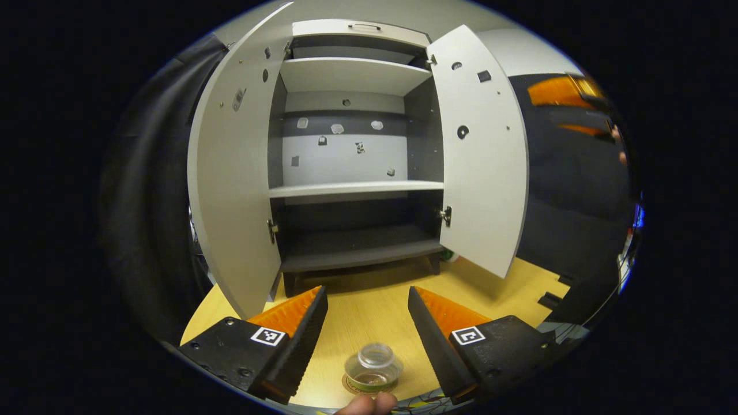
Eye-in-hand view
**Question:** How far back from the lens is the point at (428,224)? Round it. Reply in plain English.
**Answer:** Measured from the camera, the point at (428,224) is 57 centimeters away.

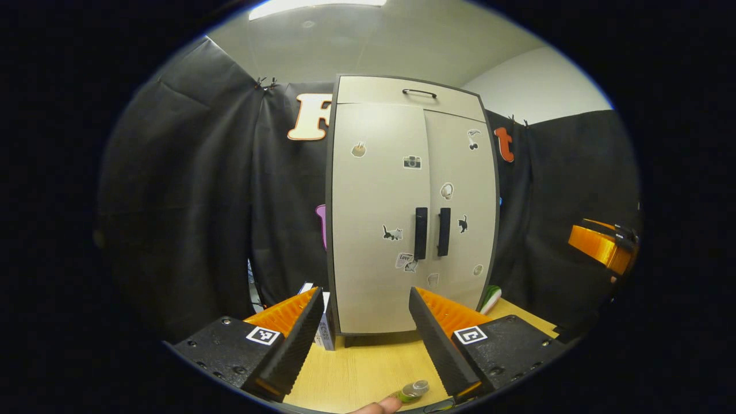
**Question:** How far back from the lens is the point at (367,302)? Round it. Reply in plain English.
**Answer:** Measured from the camera, the point at (367,302) is 46 centimeters away.

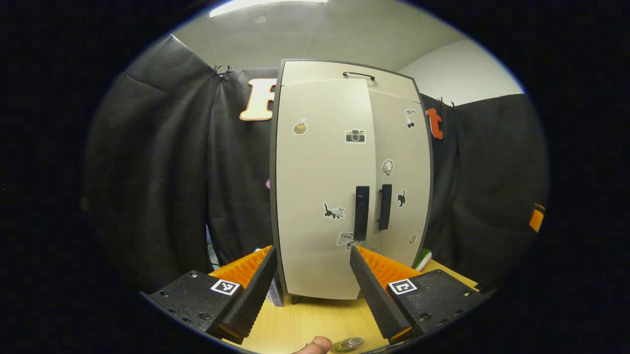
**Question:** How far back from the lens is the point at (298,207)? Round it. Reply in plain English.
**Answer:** Measured from the camera, the point at (298,207) is 39 centimeters away.

